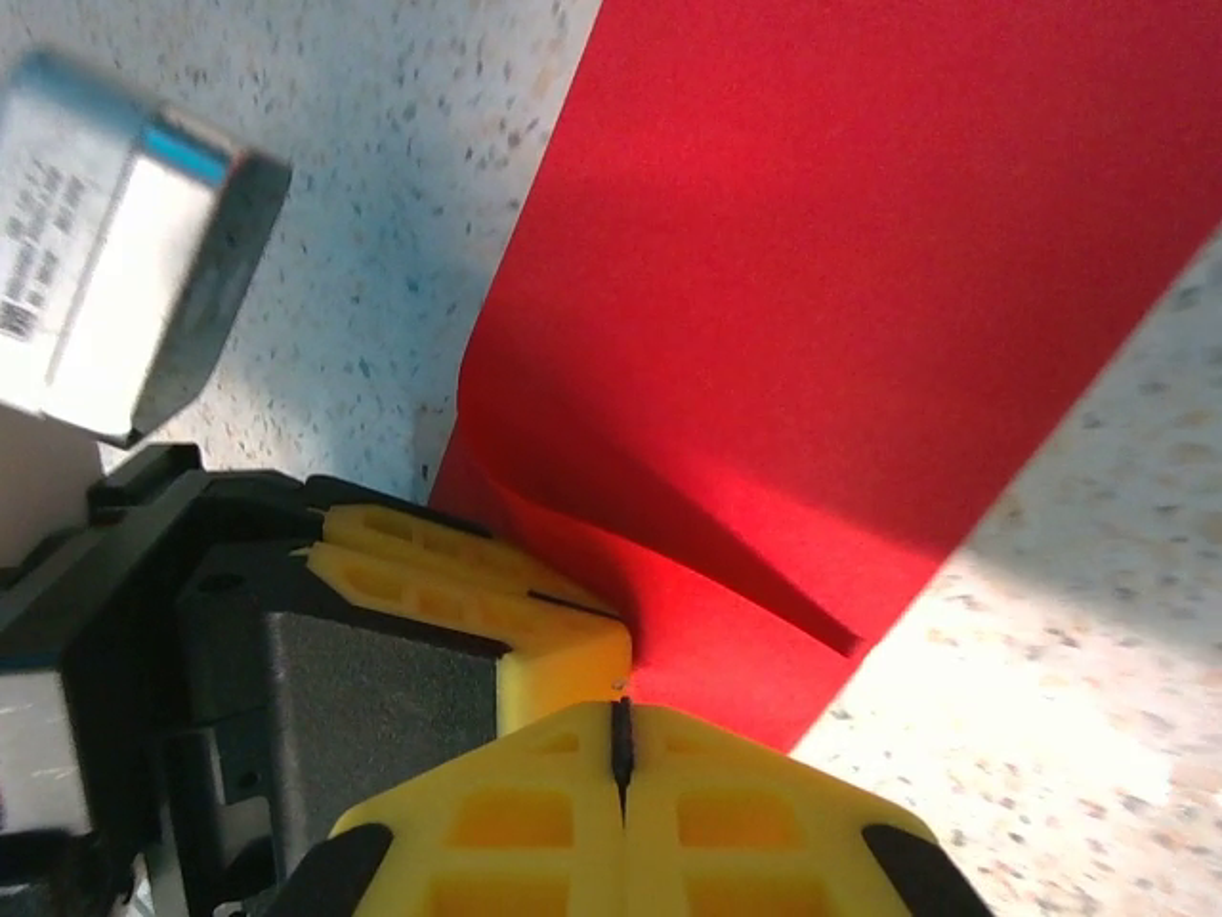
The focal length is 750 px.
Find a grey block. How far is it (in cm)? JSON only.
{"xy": [134, 249], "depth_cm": 9.0}
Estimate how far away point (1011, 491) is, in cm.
10.7
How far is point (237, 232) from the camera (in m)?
0.100
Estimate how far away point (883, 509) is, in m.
0.118
